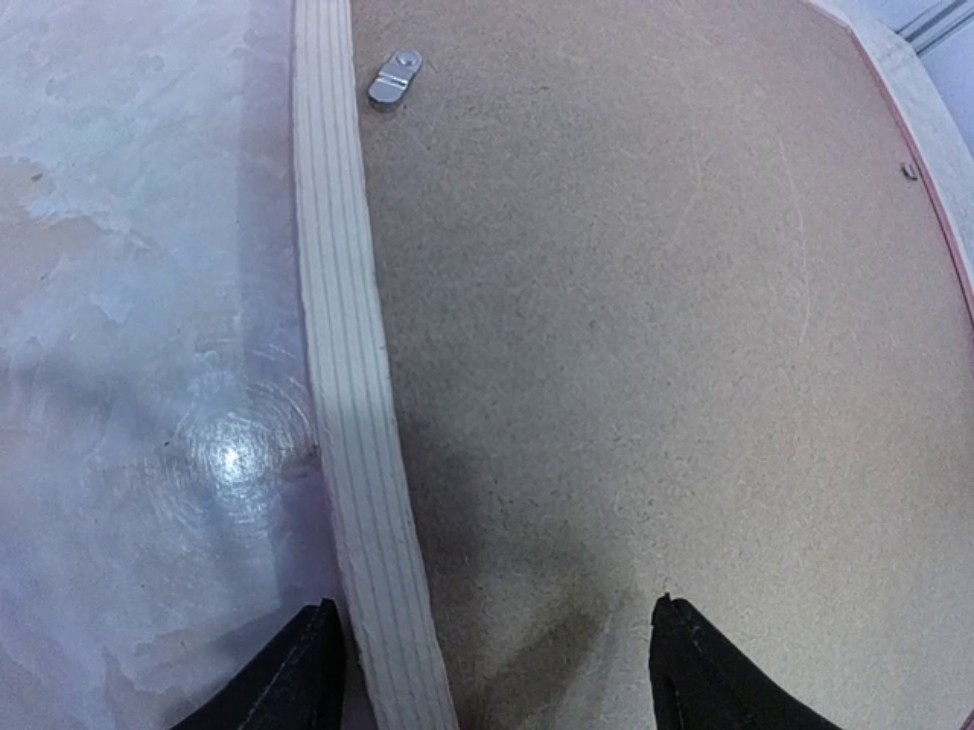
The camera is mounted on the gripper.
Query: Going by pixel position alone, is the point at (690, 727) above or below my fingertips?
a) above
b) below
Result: b) below
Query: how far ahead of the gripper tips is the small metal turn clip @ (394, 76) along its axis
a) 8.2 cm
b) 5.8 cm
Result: a) 8.2 cm
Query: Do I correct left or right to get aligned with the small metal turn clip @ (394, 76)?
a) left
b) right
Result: a) left
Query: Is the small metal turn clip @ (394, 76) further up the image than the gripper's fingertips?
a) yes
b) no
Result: a) yes
